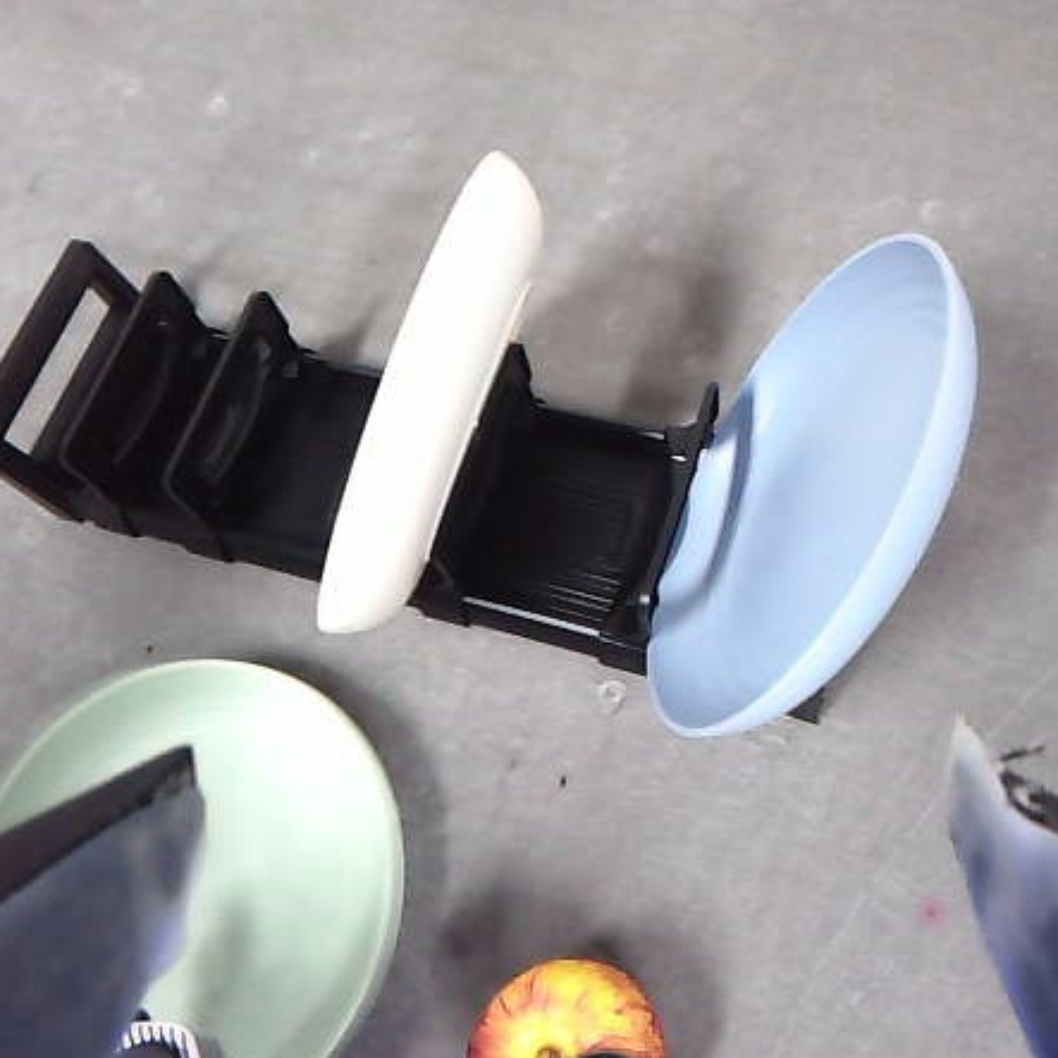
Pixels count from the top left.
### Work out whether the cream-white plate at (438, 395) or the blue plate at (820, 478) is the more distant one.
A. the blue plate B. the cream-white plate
A. the blue plate

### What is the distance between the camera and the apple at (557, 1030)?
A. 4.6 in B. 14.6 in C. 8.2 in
B. 14.6 in

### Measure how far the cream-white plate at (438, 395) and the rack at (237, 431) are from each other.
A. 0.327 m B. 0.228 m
B. 0.228 m

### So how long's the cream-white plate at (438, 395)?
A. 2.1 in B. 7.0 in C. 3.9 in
B. 7.0 in

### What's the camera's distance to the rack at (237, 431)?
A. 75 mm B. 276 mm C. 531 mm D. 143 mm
C. 531 mm

